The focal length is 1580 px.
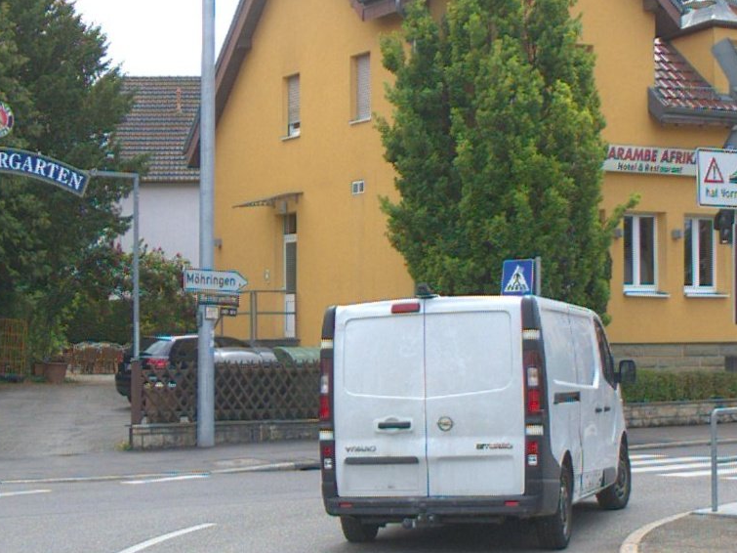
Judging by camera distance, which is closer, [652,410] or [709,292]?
[652,410]

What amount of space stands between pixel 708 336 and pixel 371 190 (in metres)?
7.73

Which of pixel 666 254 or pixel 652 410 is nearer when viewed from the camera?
pixel 652 410

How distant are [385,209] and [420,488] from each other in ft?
56.3

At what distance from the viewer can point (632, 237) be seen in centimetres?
3282

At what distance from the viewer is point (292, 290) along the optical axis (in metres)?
34.8

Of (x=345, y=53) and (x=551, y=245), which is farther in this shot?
(x=345, y=53)

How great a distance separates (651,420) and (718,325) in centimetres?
375

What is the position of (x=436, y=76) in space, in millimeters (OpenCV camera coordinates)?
(1204, -3428, 28793)

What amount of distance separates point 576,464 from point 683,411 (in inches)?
736

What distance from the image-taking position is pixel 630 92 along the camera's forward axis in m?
32.4

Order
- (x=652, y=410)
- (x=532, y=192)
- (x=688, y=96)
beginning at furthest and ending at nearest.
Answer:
(x=688, y=96)
(x=652, y=410)
(x=532, y=192)

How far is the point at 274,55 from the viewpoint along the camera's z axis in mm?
35154

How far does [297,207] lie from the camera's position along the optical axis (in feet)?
112

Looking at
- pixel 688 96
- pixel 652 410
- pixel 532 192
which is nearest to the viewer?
pixel 532 192

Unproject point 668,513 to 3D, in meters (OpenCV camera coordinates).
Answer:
(2.87, 2.18, 15.44)

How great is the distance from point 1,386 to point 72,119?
7.59 m

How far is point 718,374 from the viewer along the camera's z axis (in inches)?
1296

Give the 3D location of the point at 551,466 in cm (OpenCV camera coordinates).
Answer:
(137, 137, 1201)

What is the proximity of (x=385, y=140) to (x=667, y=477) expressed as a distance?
10342mm

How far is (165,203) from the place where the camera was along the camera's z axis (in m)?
61.8

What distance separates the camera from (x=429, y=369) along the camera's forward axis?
39.6 feet

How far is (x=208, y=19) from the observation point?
24345 mm
